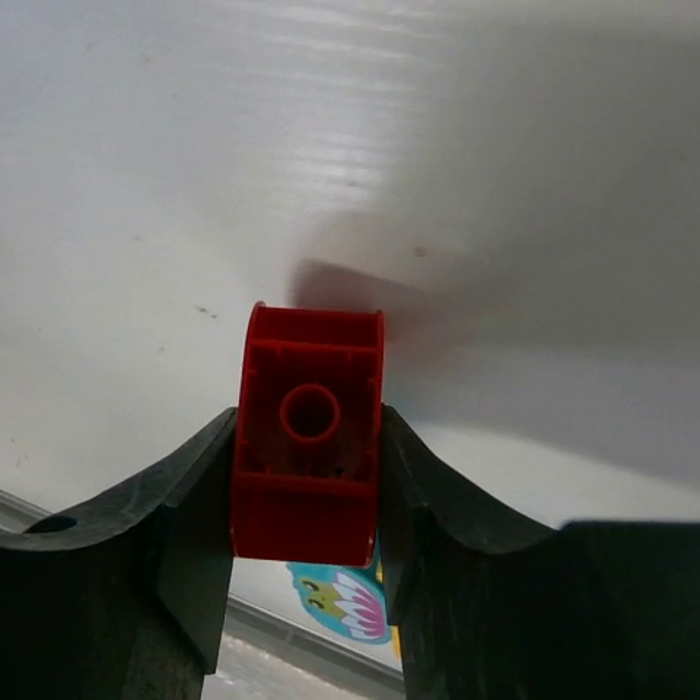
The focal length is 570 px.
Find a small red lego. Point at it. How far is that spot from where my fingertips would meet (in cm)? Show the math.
Where the fingertips would meet: at (308, 419), depth ≈ 14.9 cm
Small red lego: at (306, 451), depth ≈ 12.7 cm
Forward = object depth − fingertip depth = 12.7 − 14.9 = -2.2 cm
Right of the fingertips ≈ 0.1 cm
Down from the fingertips ≈ 0.4 cm
Distance = √(forward² + right² + down²) = √((-2.2)² + 0.1² + 0.4²) = 2.2 cm
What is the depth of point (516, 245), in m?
0.12
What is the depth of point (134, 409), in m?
0.24
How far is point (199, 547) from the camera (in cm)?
9.6
